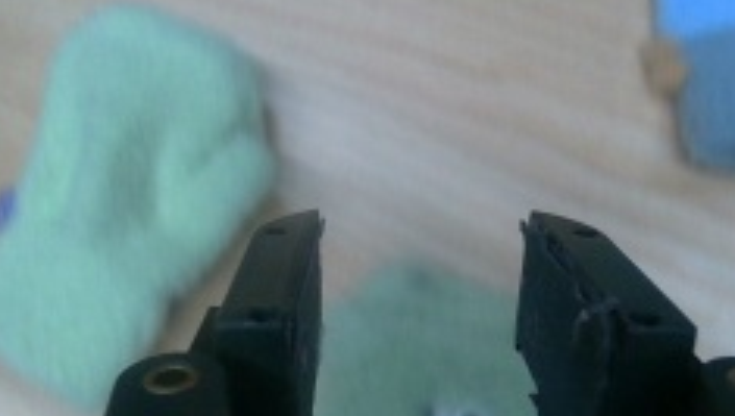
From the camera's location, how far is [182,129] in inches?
7.37

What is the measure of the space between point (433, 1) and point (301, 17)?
44 mm

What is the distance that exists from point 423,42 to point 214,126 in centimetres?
7.7

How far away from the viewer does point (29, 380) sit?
18.8cm

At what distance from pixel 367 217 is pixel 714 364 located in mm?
135

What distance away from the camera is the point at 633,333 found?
0.072 metres

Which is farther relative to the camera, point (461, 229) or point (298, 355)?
point (461, 229)

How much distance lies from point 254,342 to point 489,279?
0.128 m

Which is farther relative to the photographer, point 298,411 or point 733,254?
point 733,254

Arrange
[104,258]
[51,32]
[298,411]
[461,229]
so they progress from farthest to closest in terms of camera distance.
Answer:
1. [51,32]
2. [461,229]
3. [104,258]
4. [298,411]

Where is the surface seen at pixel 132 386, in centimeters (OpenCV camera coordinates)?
(-2.4, 1.8, 6.8)

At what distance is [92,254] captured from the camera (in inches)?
7.03

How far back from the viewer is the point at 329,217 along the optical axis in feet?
0.664

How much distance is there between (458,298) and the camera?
0.172m

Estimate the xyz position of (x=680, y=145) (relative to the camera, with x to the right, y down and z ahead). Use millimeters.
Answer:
(93, -19, 205)

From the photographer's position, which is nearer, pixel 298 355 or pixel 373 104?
pixel 298 355

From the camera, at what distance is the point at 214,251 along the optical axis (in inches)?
7.26

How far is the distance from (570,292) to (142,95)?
0.143 metres

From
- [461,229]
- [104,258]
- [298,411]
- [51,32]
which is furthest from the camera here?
[51,32]

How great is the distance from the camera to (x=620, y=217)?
0.649ft

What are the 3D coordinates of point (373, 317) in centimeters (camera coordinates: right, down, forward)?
(0.2, 2.7, 16.6)

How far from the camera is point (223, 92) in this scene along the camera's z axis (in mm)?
190

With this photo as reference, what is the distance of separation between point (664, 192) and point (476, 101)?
2.43 inches
